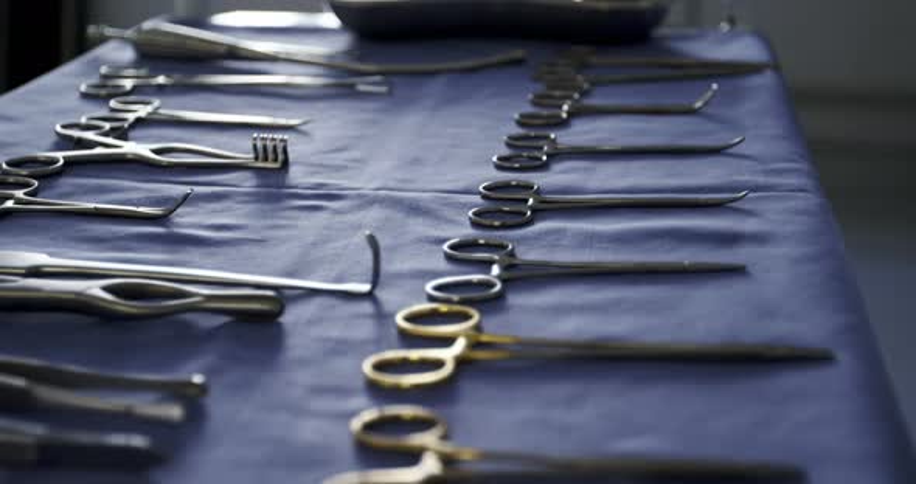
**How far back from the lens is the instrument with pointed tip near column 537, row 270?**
0.934 metres

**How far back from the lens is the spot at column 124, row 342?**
0.852 metres

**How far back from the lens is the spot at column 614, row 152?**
1.168 metres

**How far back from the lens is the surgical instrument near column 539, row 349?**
0.836 metres

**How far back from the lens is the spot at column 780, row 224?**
1.001 metres

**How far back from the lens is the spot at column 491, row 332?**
0.855 metres

